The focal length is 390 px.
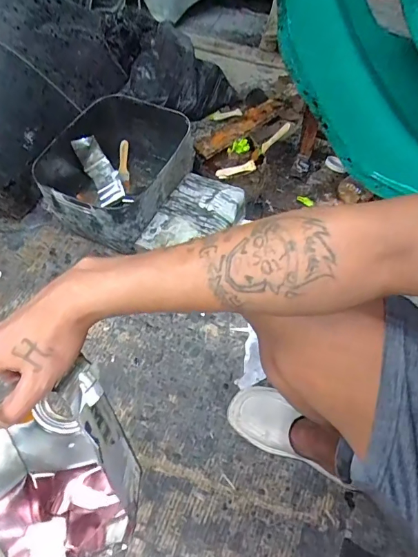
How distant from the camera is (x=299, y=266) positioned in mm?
276

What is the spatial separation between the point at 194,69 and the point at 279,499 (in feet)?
3.657

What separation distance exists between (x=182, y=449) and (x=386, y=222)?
594 millimetres

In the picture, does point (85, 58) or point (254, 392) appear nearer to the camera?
point (254, 392)

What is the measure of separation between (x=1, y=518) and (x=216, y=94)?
1.194 metres

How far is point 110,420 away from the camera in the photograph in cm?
39.5

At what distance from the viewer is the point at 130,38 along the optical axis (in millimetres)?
1171

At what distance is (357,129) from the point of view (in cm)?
102.8

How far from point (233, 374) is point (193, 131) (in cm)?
76.9

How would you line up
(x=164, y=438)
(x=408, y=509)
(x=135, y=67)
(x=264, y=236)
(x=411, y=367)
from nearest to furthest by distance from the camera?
(x=264, y=236), (x=411, y=367), (x=408, y=509), (x=164, y=438), (x=135, y=67)

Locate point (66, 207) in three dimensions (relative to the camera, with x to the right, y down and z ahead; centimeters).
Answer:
(-30.7, -15.4, 85.0)

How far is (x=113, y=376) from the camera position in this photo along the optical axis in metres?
0.793

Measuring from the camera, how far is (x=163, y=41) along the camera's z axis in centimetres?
117.5

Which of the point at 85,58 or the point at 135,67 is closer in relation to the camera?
the point at 85,58

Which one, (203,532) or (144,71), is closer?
(203,532)

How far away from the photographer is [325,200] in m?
1.055

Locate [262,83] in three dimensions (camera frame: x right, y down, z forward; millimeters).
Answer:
(184, -675, 1359)

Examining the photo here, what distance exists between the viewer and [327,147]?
1103 mm

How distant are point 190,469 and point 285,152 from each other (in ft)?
2.842

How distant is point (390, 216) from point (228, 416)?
57.0 centimetres

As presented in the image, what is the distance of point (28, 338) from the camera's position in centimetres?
30.2

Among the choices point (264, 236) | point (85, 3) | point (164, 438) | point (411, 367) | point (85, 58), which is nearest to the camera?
point (264, 236)

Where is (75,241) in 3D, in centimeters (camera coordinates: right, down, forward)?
(-33.0, -9.1, 97.2)
